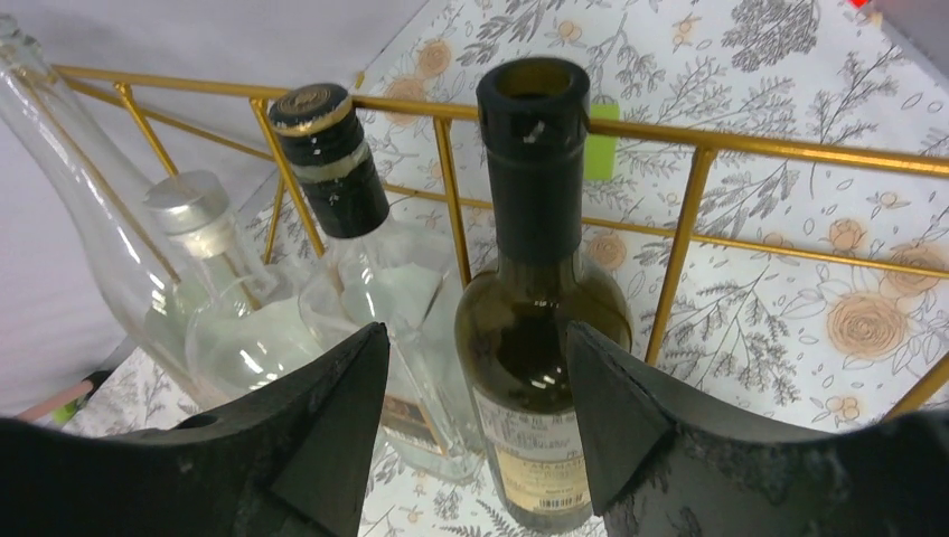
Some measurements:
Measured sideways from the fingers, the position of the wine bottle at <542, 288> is 2.2 cm to the right.
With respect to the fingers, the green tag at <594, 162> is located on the right.
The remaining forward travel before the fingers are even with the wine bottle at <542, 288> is 2.1 cm.
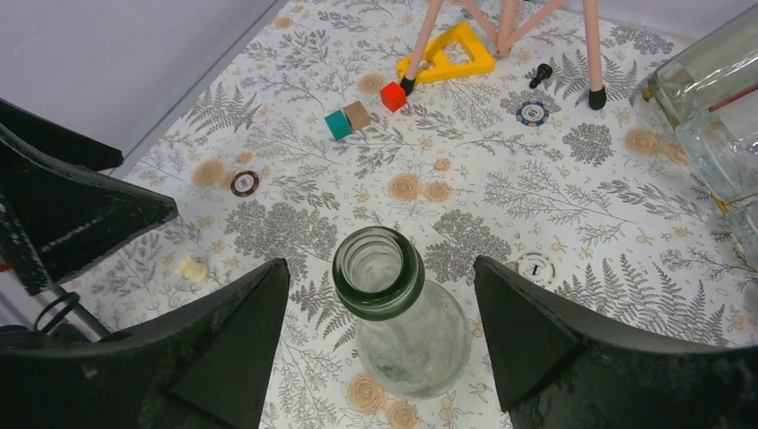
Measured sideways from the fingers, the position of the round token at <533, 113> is 19.3 cm to the right.
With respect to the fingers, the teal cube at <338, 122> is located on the left.
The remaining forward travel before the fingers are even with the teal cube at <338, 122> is 34.1 cm.
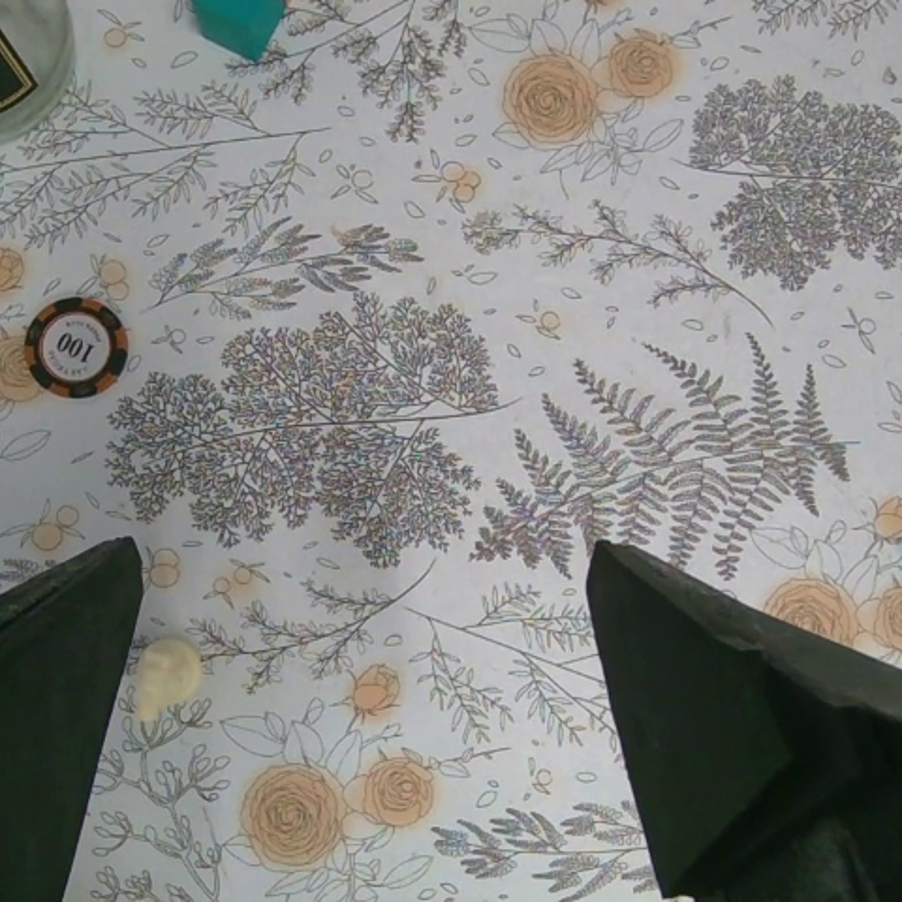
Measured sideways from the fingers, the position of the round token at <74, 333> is 11.5 cm to the left.
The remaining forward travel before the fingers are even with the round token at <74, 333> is 15.7 cm.
